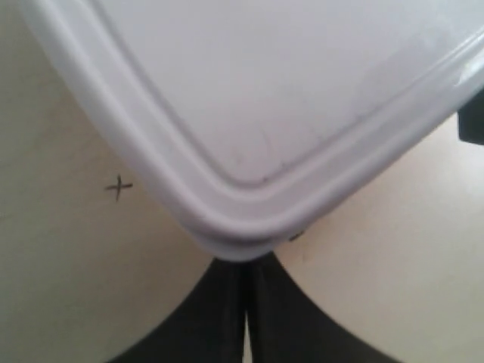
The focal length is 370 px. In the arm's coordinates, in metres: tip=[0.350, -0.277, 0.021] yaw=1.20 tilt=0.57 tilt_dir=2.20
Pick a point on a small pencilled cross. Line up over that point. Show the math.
Small pencilled cross: pixel (117, 187)
Where the gripper would land: (216, 251)
Offset right in the picture ≈ -0.040 m
Offset up in the picture ≈ 0.026 m
Picture right, in the arm's axes = (cos(yaw), sin(yaw)) = (cos(1.20), sin(1.20)) = (0.362, 0.932)
Picture up, in the arm's axes = (-sin(yaw), cos(yaw)) = (-0.932, 0.362)
Move = offset right × picture right + offset up × picture up = -0.040 × (0.362, 0.932) + 0.026 × (-0.932, 0.362) = (-0.039, -0.028) m
New position = tip + move = (0.350, -0.277) + (-0.039, -0.028) = (0.311, -0.305) m
Length of the move = √((-0.039)² + (-0.028)²) = 0.048 m
Lined up before the move (within 0.02 m)? 0.048 ≥ 0.02, so no
